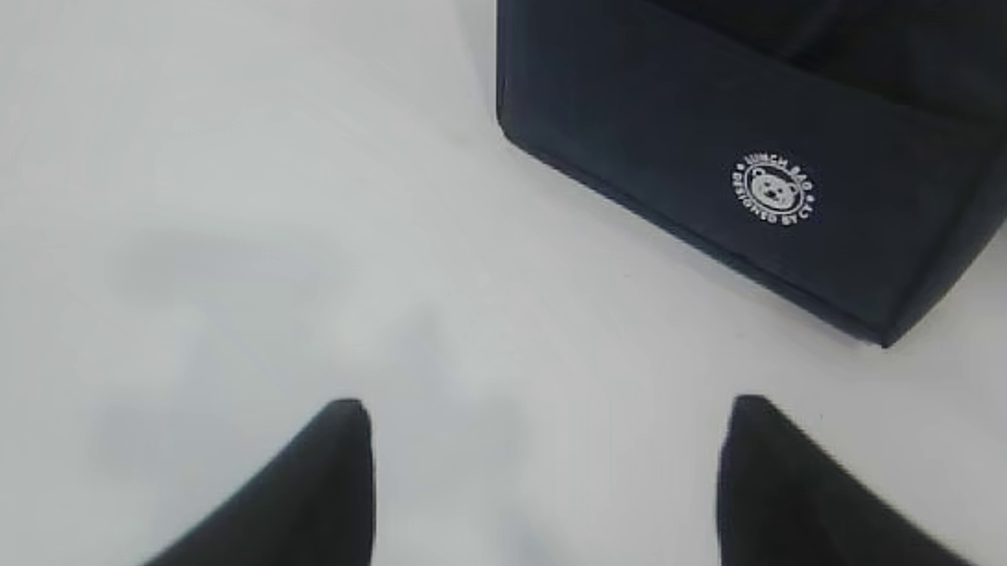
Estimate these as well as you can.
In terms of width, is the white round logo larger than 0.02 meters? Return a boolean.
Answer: true
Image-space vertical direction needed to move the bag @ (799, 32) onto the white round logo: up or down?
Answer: down
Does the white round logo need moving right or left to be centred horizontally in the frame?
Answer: left
